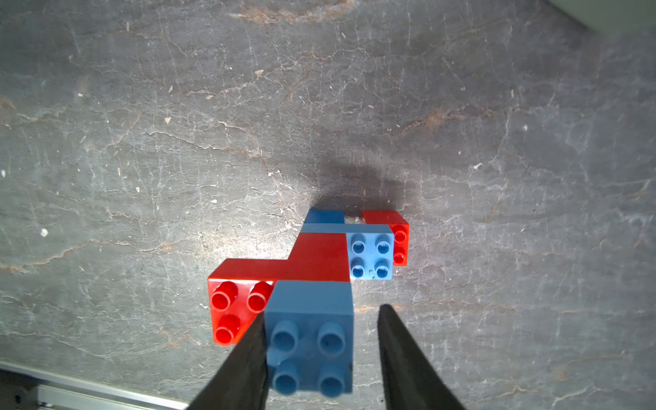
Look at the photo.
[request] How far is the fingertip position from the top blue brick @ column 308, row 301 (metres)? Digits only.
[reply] 0.021
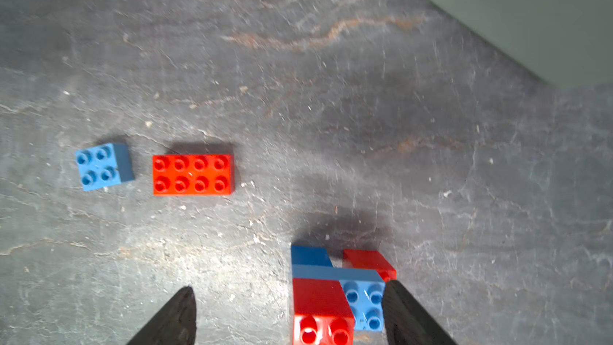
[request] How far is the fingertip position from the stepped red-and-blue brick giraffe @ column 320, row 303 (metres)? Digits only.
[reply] 0.050
